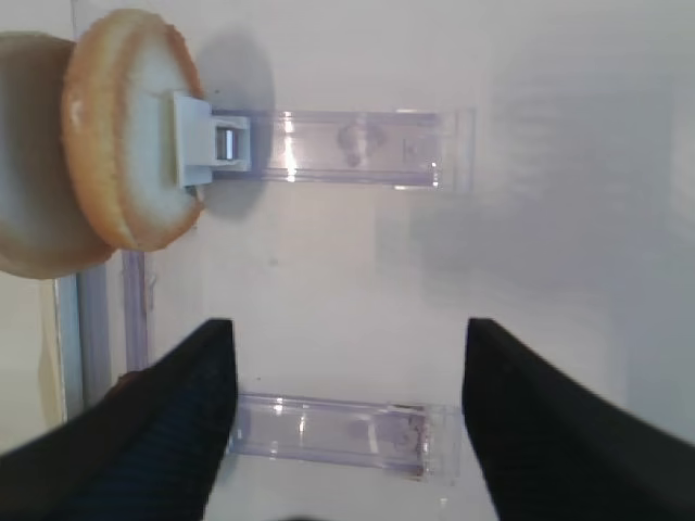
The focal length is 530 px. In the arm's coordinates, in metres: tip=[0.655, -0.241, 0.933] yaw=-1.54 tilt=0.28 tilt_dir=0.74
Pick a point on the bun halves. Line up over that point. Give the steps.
Bun halves: at (130, 142)
Going straight down, the gripper lands at: (400, 248)
Error right in the picture ≈ -0.088 m
Error up in the picture ≈ 0.048 m
Picture right, in the arm's axes = (cos(yaw), sin(yaw)) = (cos(-1.54), sin(-1.54)) = (0.031, -1.000)
Picture up, in the arm's axes = (-sin(yaw), cos(yaw)) = (1.000, 0.031)
Move = error right × picture right + error up × picture up = -0.088 × (0.031, -1.000) + 0.048 × (1.000, 0.031) = (0.045, 0.089) m
Goal = tip + move = (0.655, -0.241) + (0.045, 0.089) = (0.700, -0.152) m
Distance to move = √(0.045² + 0.089²) = 0.100 m
Lined up to begin with (within 0.02 m)? 0.100 ≥ 0.02, so no
